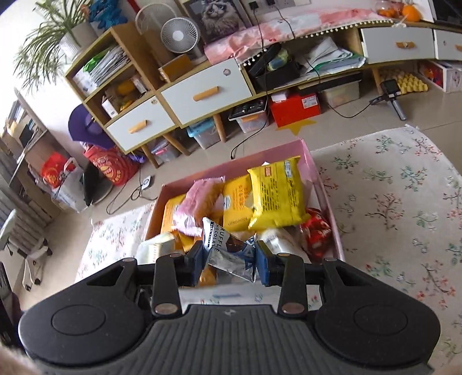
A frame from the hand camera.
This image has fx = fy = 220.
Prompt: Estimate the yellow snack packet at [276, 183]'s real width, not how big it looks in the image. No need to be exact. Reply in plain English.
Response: The yellow snack packet at [276, 183] has a width of 5 centimetres.

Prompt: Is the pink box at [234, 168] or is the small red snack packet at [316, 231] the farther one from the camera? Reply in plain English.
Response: Depth comparison of the pink box at [234, 168] and the small red snack packet at [316, 231]: the farther is the pink box.

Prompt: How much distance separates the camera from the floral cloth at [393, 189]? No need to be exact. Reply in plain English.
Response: The depth of the floral cloth at [393, 189] is 22 centimetres.

